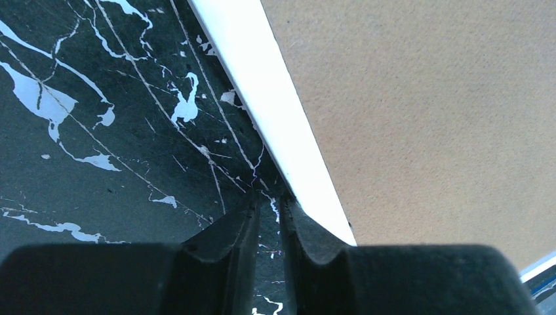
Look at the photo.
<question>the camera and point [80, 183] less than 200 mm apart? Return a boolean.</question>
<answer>True</answer>
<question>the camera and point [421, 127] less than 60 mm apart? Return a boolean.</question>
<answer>False</answer>
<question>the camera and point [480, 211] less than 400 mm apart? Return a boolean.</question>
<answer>True</answer>
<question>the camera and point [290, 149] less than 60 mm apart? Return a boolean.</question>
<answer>False</answer>
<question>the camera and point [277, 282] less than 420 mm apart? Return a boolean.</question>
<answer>True</answer>
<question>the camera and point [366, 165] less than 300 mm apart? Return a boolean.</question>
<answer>True</answer>
